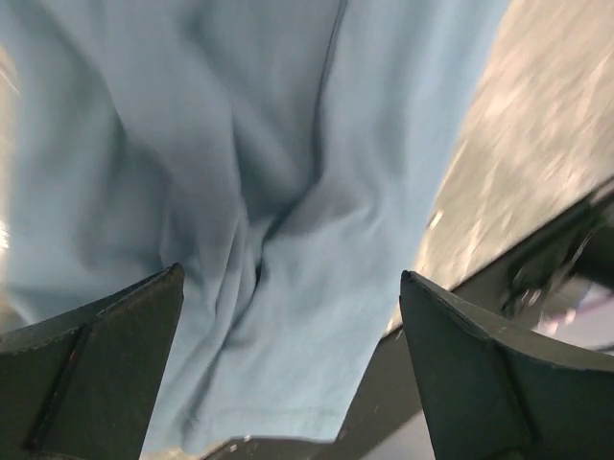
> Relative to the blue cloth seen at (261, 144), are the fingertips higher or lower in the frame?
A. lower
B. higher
A
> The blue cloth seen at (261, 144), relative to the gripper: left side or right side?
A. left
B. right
A
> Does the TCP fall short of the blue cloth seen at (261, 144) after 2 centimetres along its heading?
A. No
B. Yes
B
